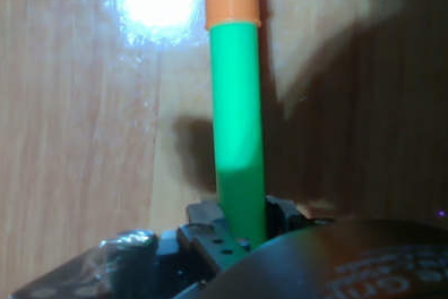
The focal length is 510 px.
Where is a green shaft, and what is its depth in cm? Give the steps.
Pixel: (235, 47)
Edges: (213, 136), (262, 134)
Apparent span = sqrt((262 - 213)^2 + (136 - 134)^2) = 49 px
Physical span ≈ 1.7 cm
Depth = focal length * physical span / apparent span = 510 * 1.7 / 49 = 17.7 cm
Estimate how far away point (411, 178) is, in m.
0.249
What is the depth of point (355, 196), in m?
0.255
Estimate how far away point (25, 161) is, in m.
0.280
